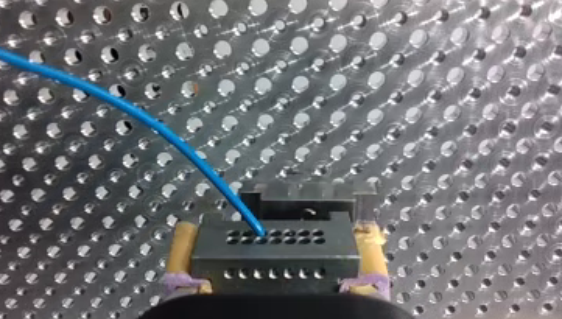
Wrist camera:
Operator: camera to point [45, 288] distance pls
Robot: 30.5 cm
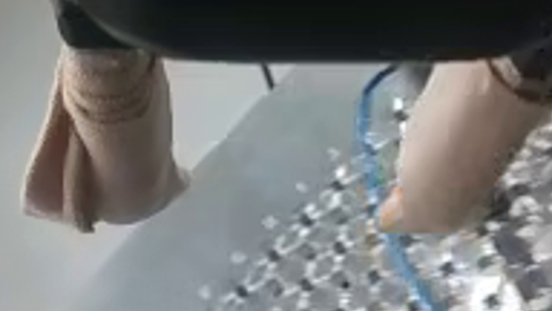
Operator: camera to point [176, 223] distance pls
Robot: 38.6 cm
